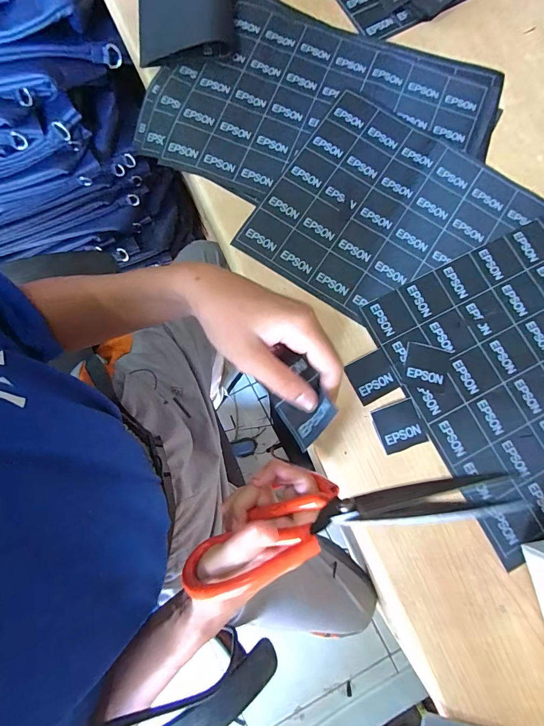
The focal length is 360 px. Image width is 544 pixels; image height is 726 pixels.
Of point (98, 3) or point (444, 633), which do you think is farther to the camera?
point (98, 3)

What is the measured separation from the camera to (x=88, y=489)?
0.259 m

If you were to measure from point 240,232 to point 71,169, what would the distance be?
1.429 ft

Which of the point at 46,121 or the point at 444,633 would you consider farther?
the point at 46,121

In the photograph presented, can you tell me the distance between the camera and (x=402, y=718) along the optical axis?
0.987m

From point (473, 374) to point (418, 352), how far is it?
0.053m

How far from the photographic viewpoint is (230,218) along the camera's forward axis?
0.354m

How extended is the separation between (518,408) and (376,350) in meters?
0.135

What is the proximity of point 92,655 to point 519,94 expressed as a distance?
0.607 meters

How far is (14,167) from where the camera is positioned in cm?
56.0

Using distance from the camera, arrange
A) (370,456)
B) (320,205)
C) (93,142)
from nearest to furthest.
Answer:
1. (370,456)
2. (320,205)
3. (93,142)

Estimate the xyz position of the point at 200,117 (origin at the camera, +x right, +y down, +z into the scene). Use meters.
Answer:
(-0.073, -0.251, 0.373)

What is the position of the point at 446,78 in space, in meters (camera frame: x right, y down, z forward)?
(0.183, -0.299, 0.383)

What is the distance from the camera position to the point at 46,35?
0.468 meters

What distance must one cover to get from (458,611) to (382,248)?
31.8 centimetres

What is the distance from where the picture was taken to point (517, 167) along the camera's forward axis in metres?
0.367

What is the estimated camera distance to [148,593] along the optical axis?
30.3cm

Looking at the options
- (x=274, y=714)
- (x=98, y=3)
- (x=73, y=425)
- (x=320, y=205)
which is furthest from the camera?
(x=274, y=714)

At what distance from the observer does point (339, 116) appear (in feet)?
1.223

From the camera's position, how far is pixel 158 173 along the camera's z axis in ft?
2.461

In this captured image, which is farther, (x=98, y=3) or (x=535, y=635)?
(x=98, y=3)

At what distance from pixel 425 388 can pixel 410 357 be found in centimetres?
3.0

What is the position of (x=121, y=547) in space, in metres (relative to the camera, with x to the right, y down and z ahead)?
(-0.112, 0.138, 0.273)
